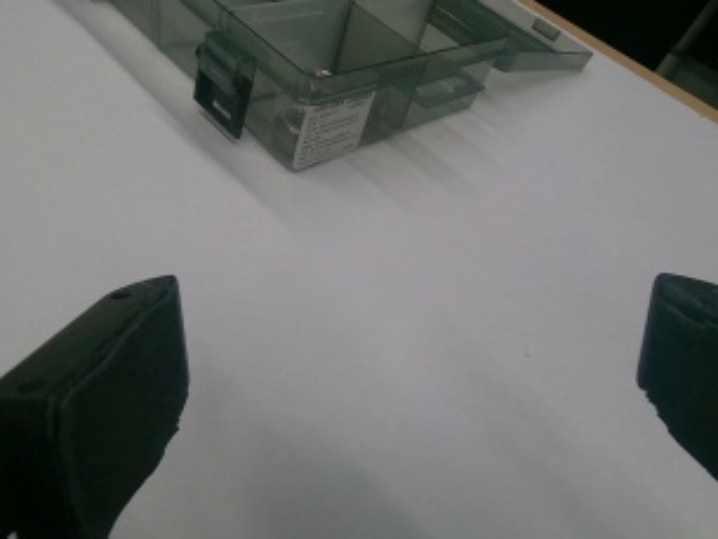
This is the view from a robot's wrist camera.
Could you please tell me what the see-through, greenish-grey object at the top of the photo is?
A plastic compartment box
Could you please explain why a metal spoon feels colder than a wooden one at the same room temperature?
Metal conducts heat away from your hand faster than wood does.
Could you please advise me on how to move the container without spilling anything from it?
Close and latch the lid first, then lift it gently while keeping it level.
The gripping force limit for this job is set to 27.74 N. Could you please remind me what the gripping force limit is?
27.74 N
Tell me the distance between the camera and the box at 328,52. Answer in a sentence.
Relative to the camera, the box at 328,52 sits at a depth of 232 millimetres.
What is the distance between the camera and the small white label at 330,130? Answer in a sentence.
In camera coordinates, the small white label at 330,130 has a depth of 192 millimetres.
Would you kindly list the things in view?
An open, translucent plastic compartment box with a printed label, a white tabletop and two dark gripper fingers are in view.
